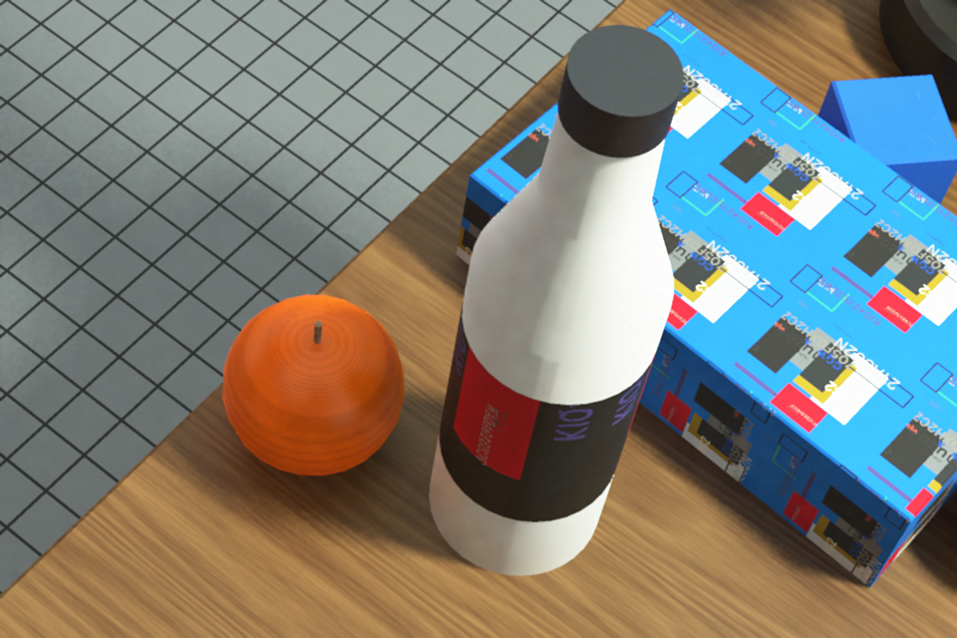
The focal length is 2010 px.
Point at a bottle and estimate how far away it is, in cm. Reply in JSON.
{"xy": [561, 319], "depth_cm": 56.2}
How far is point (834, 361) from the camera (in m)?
0.69
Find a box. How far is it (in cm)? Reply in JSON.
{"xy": [791, 306], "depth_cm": 69.6}
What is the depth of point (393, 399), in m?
0.67
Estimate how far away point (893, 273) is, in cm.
70.9
